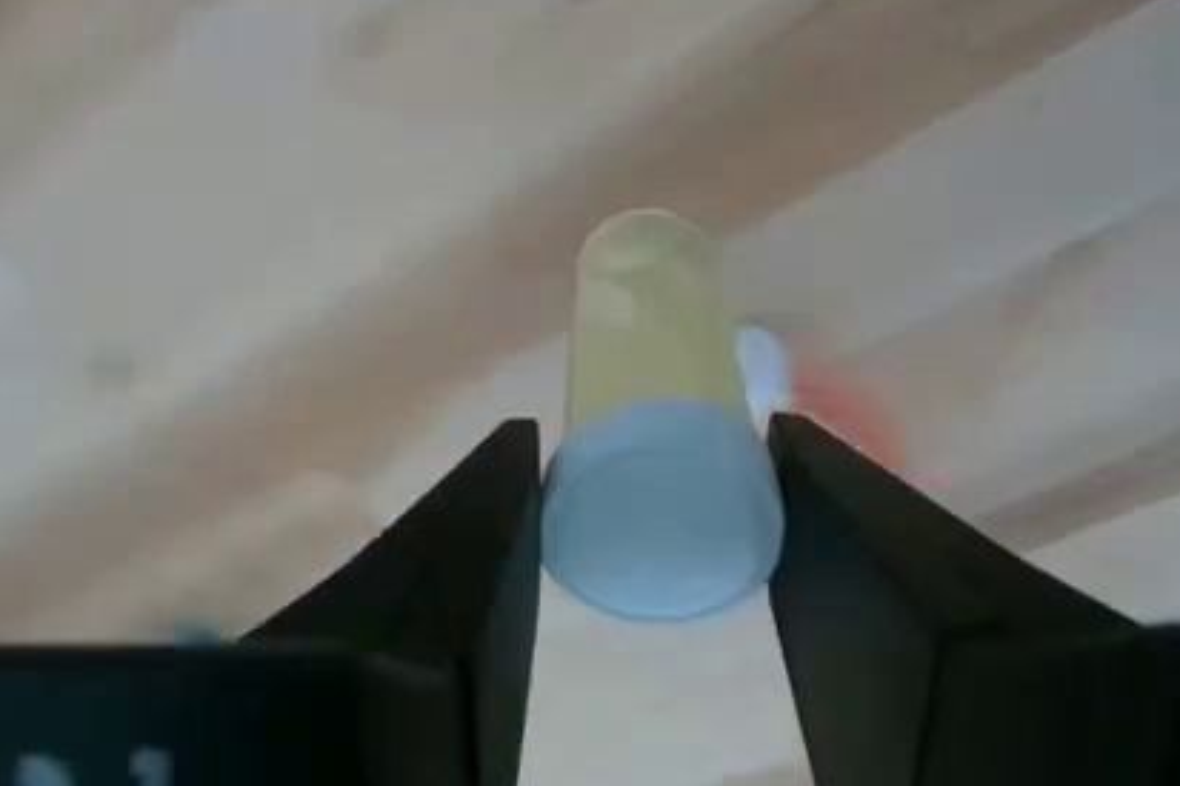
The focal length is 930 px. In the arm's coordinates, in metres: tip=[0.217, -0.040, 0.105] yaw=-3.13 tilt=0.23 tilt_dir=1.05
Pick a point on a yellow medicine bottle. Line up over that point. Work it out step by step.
Yellow medicine bottle: at (641, 327)
Going straight down, the gripper lands at: (637, 460)
Error right in the image ≈ 0.000 m
Error up in the image ≈ 0.016 m
Image right, in the arm's axes = (cos(yaw), sin(yaw)) = (cos(-3.13), sin(-3.13)) = (-1.000, -0.012)
Image up, in the arm's axes = (-sin(yaw), cos(yaw)) = (0.012, -1.000)
Move = error right * image right + error up * image up = 0.000 * (-1.000, -0.012) + 0.016 * (0.012, -1.000) = (0.000, -0.016) m
Goal = tip + move = (0.217, -0.040) + (0.000, -0.016) = (0.217, -0.056) m
Length of the move = sqrt(0.000^2 + (-0.016)^2) = 0.016 m
Lined up already (within 0.02 m)? 0.016 < 0.02, so yes
